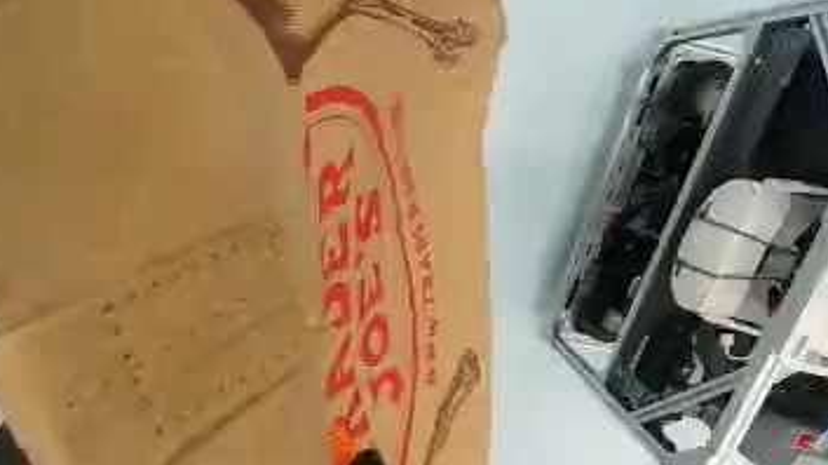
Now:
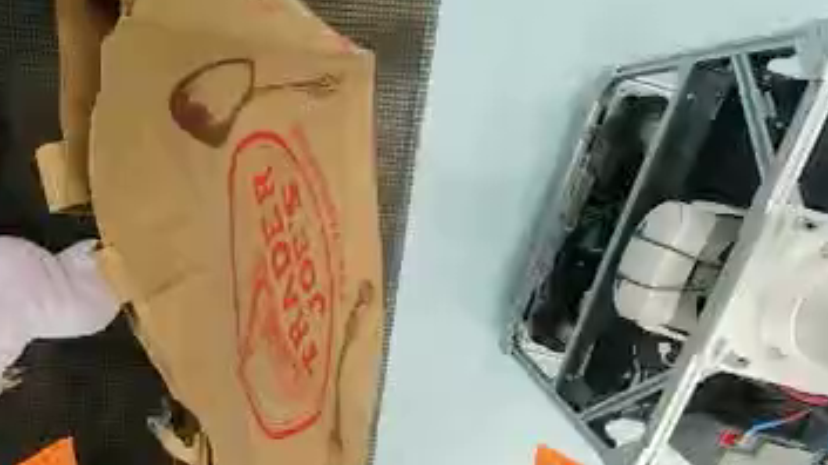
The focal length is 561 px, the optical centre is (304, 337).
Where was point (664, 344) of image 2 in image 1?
[728, 336]
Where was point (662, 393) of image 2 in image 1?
[732, 394]
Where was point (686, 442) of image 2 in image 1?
[756, 447]
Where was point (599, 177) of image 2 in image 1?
[650, 152]
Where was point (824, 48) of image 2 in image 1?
out of view
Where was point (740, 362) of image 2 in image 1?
[822, 361]
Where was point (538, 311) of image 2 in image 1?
[582, 298]
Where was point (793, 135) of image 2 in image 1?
out of view
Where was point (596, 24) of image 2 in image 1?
out of view
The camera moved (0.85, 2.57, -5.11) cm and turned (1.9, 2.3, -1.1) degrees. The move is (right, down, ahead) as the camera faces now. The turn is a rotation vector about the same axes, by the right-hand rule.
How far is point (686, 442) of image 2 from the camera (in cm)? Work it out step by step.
Match in image 1: (756, 447)
Lens distortion: small
Corrected for the turn = (756, 447) rotated by (-1.9, -2.3, 1.1) degrees = (721, 471)
Disparity in x = 721 - 686 = 35 px
Pixels from centre = 721 - 304 = 417 px
Depth = (focal length · move right - pixels from centre · move ahead) / disparity = (561 · 0.85 - 417 · (-5.11)) / 35 = (476.85 - (-2130.87)) / 35 = 2607.72 / 35 = 74.5 cm
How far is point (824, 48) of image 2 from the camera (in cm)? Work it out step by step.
Match in image 1: out of view, so can't triangulate
Depth ≈ 54.0 cm
